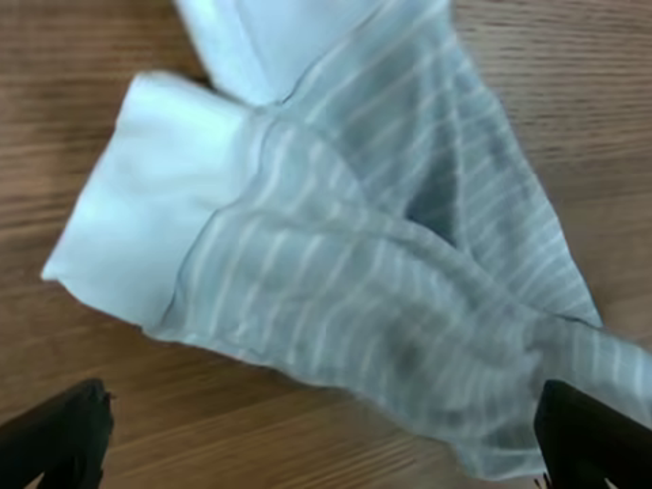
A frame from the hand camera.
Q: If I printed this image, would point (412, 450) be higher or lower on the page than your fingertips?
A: lower
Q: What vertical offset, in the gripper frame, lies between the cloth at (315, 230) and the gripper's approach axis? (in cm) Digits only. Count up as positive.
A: +1.4
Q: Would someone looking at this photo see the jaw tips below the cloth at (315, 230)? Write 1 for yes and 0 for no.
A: 1
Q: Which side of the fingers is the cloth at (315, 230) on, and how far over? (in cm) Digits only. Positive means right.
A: -0.3
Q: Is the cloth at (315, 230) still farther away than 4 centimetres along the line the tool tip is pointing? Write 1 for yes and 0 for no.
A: 1
